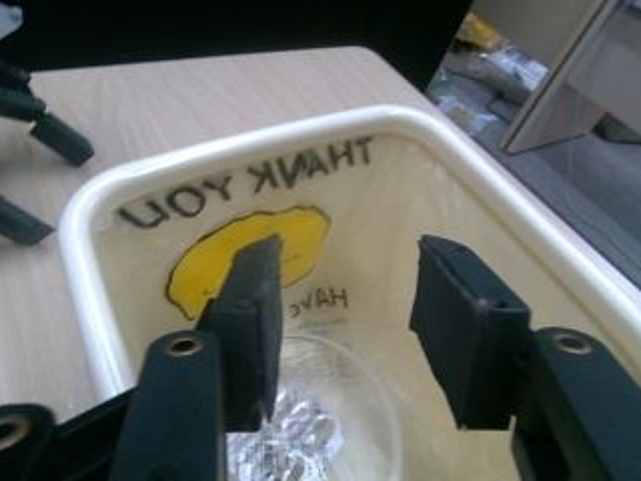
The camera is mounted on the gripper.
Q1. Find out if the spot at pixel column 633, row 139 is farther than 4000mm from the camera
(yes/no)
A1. no

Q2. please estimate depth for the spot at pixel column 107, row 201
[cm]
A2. 13.6

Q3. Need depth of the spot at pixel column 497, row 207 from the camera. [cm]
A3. 17.4

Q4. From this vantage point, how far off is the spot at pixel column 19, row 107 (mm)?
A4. 281

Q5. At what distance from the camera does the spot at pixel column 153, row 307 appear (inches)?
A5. 7.7

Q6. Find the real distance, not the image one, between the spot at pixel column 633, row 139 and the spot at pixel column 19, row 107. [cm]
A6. 224.8

